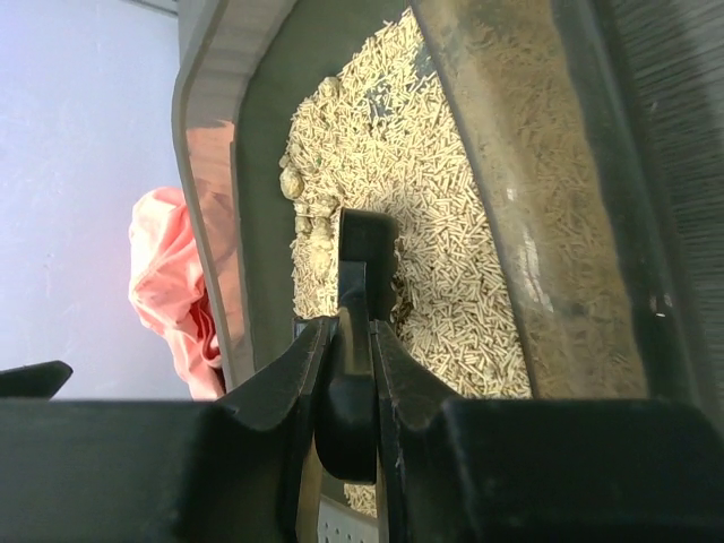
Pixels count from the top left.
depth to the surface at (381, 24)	0.274 metres
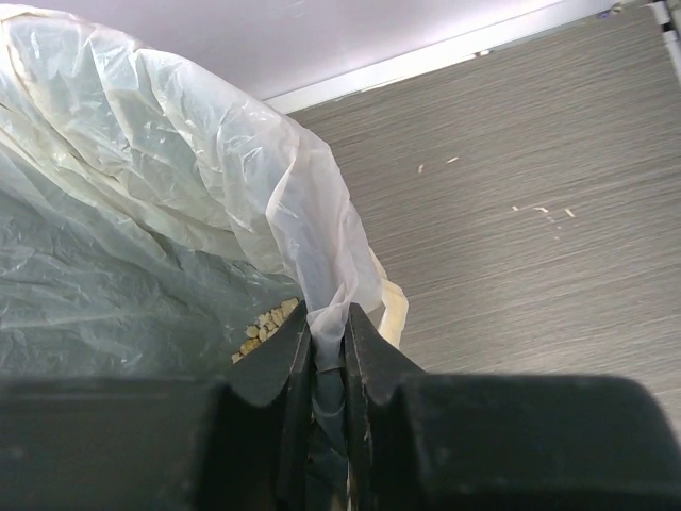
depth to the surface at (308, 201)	0.128 metres
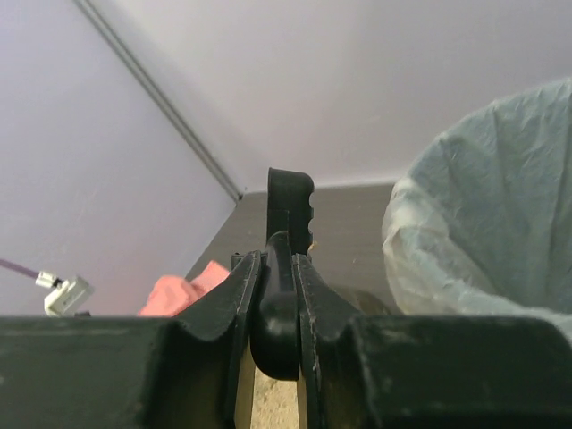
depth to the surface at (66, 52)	0.759 metres
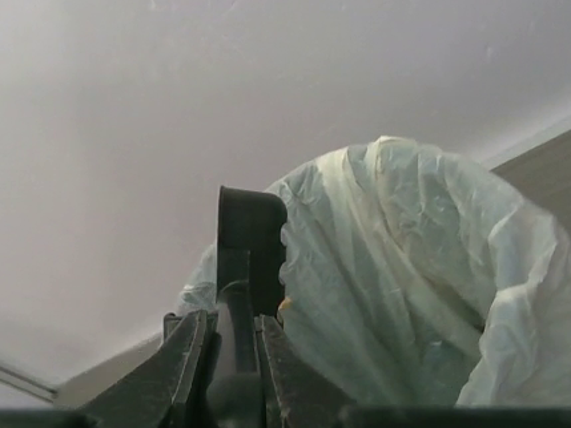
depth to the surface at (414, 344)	0.436 metres
